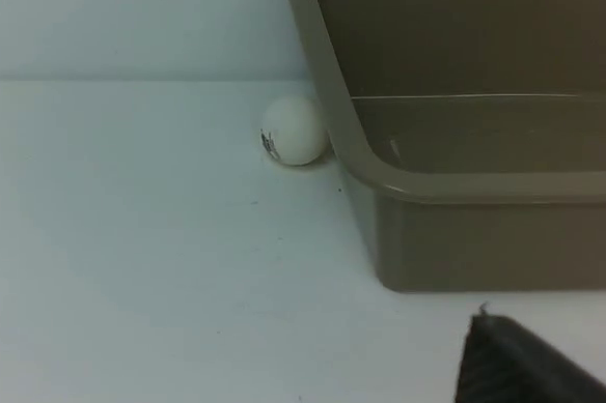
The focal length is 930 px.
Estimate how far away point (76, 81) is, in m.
0.60
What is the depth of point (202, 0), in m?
0.57
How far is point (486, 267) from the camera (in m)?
0.43
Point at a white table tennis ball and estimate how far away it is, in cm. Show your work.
Pixel: (292, 119)
Opposite edges: (282, 98), (301, 164)
Size in pixels = sqrt((301 - 282)^2 + (164 - 98)^2) = 69 px
Physical size ≈ 3.8 cm
Depth = focal length * physical size / size in pixels = 930 * 3.8 / 69 = 51.2 cm
